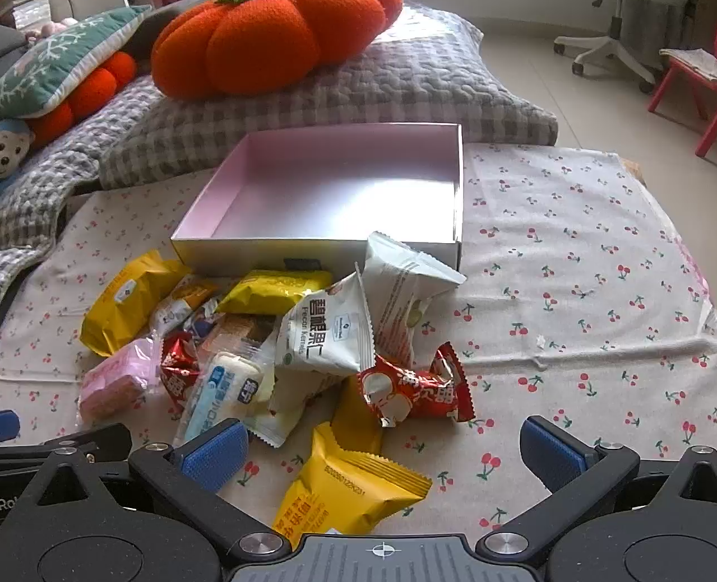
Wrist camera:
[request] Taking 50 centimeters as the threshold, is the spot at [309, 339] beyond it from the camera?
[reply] No.
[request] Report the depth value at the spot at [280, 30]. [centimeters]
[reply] 41.6 centimeters.
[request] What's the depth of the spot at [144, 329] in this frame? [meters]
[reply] 0.353 meters.
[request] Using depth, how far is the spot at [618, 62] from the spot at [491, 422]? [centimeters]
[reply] 200.8 centimeters.
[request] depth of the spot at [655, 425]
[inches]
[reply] 8.8 inches.
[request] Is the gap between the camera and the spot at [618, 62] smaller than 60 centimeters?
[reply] No.
